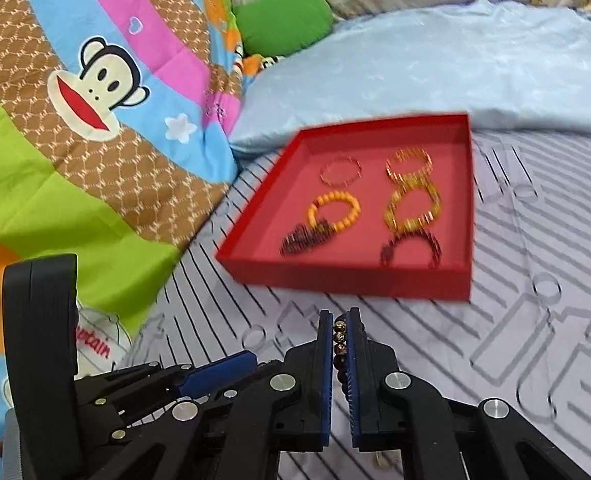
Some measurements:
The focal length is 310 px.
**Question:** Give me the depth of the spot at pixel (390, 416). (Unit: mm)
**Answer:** Estimated at 65 mm.

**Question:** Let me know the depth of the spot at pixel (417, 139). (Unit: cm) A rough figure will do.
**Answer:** 38 cm.

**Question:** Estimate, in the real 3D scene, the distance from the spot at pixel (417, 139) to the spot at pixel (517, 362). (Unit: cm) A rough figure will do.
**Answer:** Roughly 31 cm in a straight line.

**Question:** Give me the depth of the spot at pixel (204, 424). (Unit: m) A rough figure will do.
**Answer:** That's 0.06 m.

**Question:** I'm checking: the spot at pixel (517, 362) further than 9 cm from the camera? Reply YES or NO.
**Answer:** YES.

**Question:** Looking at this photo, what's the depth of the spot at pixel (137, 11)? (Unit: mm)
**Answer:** Estimated at 475 mm.

